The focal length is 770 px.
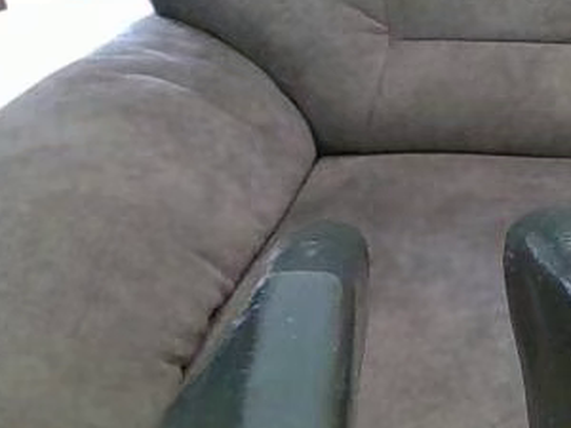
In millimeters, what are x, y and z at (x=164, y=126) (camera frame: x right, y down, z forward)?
(-105, -79, 688)

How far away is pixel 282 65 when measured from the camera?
2.722 feet

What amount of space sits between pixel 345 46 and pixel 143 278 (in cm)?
37.4

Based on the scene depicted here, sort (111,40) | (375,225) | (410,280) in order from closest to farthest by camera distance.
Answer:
(410,280), (375,225), (111,40)

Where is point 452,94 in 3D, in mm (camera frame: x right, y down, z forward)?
(176, -128, 793)

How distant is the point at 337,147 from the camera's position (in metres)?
0.853

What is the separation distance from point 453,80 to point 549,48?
104 millimetres

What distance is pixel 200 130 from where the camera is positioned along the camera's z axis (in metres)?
0.711

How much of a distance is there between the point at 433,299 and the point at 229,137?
26.1 cm

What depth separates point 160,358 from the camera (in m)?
0.536

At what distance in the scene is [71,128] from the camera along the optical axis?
0.645 meters

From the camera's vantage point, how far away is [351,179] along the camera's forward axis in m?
0.795

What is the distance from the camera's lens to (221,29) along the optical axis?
84.7cm

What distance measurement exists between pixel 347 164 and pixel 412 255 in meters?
0.217

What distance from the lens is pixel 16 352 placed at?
473 mm

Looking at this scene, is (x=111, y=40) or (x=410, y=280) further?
(x=111, y=40)

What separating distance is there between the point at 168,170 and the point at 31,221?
13.2 centimetres

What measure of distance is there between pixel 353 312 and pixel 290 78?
77.5cm

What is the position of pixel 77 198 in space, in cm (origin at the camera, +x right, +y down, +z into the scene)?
(-14.9, -1.3, 57.4)

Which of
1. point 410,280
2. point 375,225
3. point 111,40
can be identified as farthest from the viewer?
point 111,40

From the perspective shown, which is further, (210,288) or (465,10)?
(465,10)

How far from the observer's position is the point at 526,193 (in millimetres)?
715
